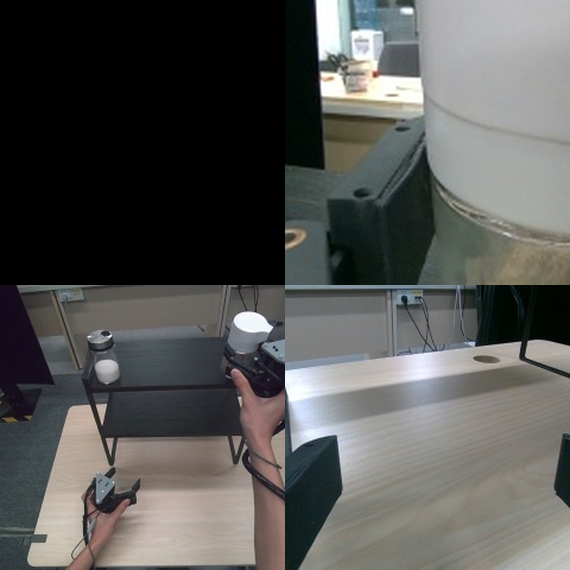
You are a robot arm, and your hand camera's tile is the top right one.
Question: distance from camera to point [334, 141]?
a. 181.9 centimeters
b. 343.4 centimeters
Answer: a. 181.9 centimeters

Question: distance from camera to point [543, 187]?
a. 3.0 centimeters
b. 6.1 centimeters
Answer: b. 6.1 centimeters

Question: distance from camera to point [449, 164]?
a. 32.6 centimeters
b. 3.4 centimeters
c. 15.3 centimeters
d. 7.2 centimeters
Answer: d. 7.2 centimeters

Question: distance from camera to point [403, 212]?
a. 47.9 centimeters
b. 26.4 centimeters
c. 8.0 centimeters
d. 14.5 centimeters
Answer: c. 8.0 centimeters

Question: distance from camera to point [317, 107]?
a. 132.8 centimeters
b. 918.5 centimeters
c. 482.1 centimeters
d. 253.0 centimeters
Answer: a. 132.8 centimeters

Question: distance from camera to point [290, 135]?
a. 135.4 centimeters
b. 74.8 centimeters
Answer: a. 135.4 centimeters

